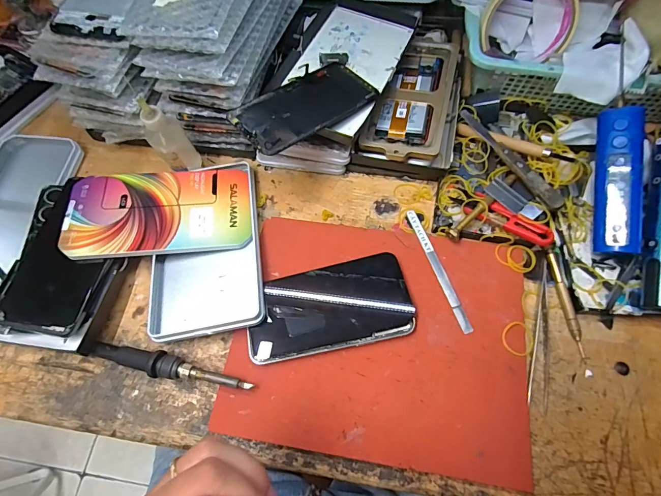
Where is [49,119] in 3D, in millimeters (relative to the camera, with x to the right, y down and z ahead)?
(-344, -158, 464)

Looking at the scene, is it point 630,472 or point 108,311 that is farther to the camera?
point 108,311

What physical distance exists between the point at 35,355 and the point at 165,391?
0.13 m

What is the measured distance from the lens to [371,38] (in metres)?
0.41

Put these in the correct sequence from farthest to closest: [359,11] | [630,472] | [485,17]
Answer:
[359,11]
[485,17]
[630,472]

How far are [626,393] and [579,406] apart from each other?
0.04 metres

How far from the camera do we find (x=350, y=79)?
38.4 cm

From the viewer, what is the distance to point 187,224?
0.37m

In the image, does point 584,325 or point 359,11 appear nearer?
point 584,325

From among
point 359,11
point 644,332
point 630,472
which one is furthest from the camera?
point 359,11

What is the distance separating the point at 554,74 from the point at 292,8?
0.27 metres

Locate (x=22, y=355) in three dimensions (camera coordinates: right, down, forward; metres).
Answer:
(-0.279, 0.098, 0.343)

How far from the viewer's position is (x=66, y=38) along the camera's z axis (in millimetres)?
338

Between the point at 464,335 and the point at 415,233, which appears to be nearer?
the point at 464,335

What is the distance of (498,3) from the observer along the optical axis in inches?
14.50

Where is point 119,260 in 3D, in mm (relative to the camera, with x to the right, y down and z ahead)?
(-200, 12, 359)

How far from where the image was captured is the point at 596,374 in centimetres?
31.8

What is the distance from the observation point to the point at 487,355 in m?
0.32

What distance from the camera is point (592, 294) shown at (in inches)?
13.48

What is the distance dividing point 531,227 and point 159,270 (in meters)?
0.35

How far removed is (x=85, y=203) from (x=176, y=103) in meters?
0.13

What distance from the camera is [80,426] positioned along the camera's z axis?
0.32 m
